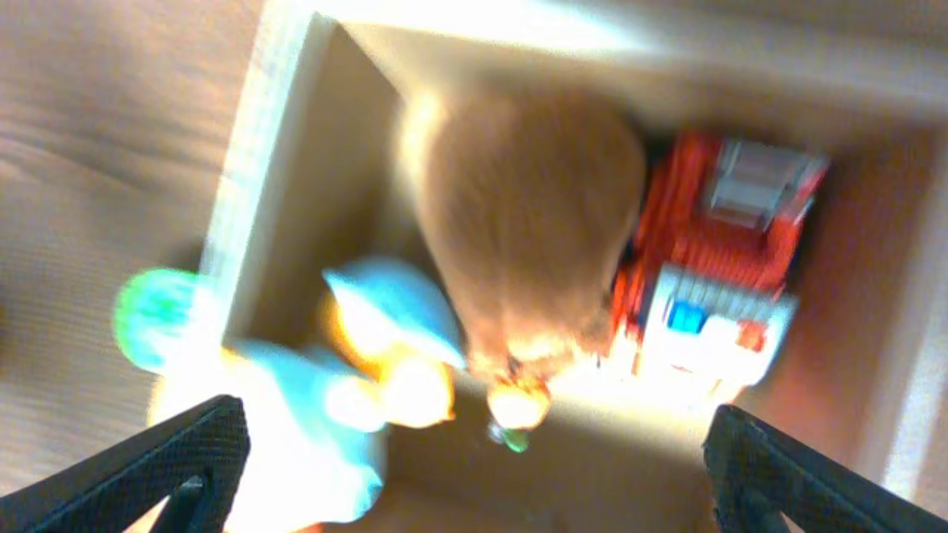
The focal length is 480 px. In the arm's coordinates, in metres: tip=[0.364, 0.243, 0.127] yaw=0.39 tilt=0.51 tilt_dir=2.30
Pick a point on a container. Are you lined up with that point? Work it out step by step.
Container: pixel (794, 86)
Spot straight below the gripper: (510, 375)
Error right in the picture ≈ 0.079 m
Error up in the picture ≈ 0.083 m
Picture right, in the arm's axes = (cos(yaw), sin(yaw)) = (cos(0.39), sin(0.39)) = (0.925, 0.380)
Picture up, in the arm's axes = (-sin(yaw), cos(yaw)) = (-0.380, 0.925)
Move = error right × picture right + error up × picture up = 0.079 × (0.925, 0.380) + 0.083 × (-0.380, 0.925) = (0.042, 0.107) m
Goal = tip + move = (0.364, 0.243) + (0.042, 0.107) = (0.406, 0.350) m
Distance to move = √(0.042² + 0.107²) = 0.115 m
Lined up (within 0.02 m)? 0.115 ≥ 0.02, so no
